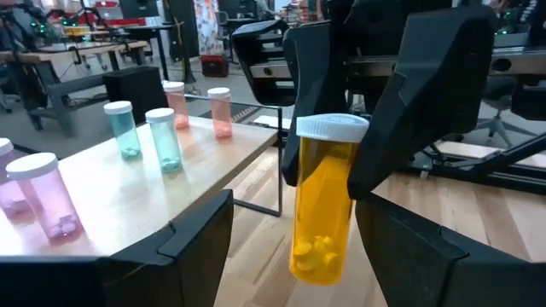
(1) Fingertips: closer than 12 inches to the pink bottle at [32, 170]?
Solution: yep
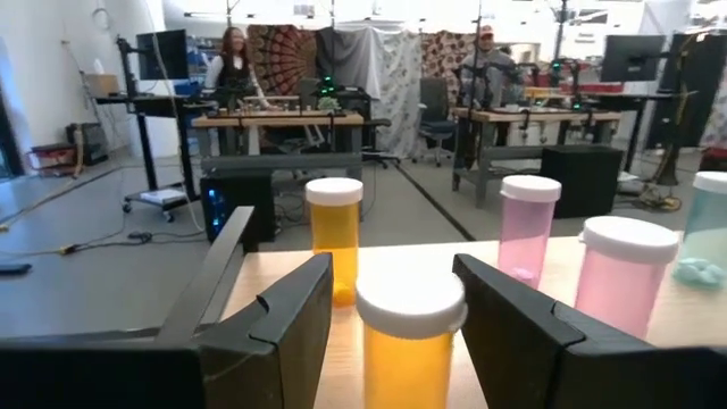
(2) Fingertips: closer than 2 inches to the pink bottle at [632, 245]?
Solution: nope
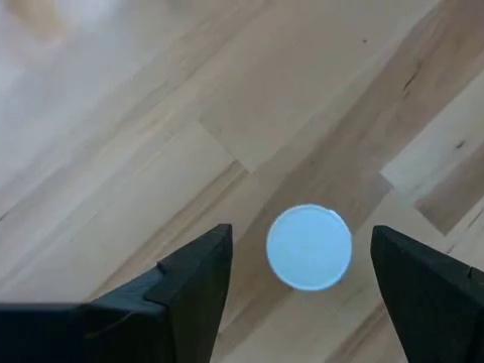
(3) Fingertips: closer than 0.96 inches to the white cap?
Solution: yep
